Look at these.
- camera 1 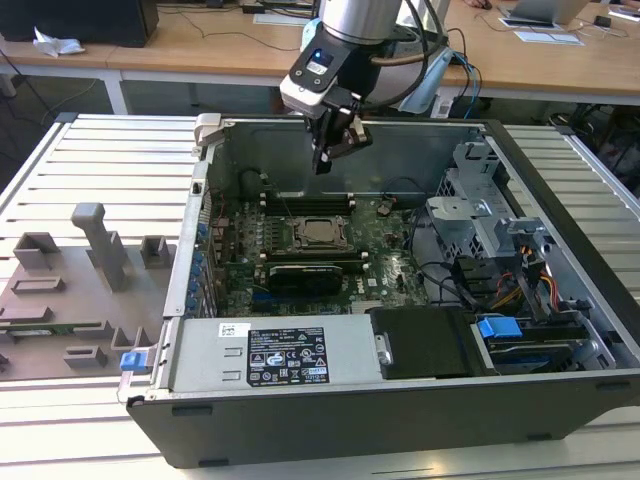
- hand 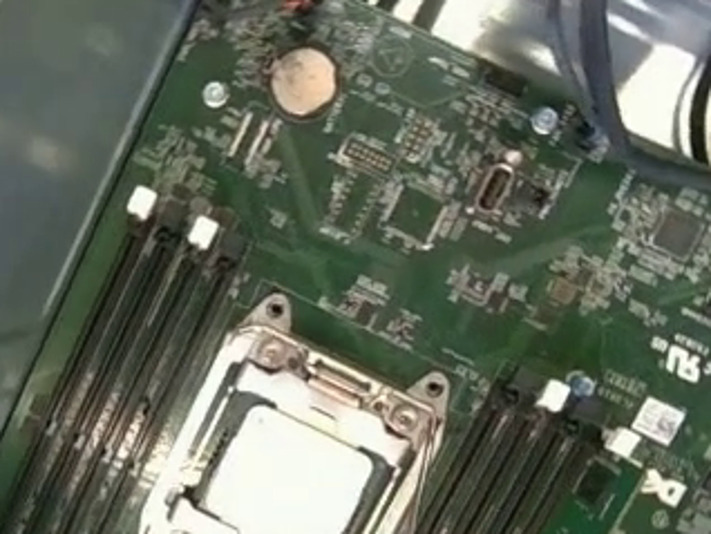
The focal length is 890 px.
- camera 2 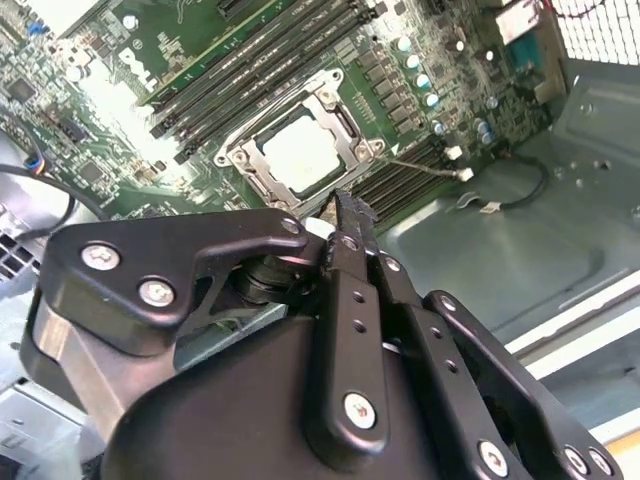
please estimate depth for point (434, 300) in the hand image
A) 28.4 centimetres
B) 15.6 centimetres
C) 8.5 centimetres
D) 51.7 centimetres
A)
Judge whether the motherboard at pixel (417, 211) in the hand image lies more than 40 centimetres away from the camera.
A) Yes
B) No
B)
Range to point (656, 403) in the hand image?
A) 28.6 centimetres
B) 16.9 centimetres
A)
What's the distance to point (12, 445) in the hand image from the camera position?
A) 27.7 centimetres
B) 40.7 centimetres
A)
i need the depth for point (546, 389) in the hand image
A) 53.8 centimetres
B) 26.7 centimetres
B)
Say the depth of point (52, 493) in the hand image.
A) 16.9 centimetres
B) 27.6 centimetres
B)
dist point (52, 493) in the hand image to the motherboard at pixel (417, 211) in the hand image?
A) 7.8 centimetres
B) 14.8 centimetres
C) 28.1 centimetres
B)
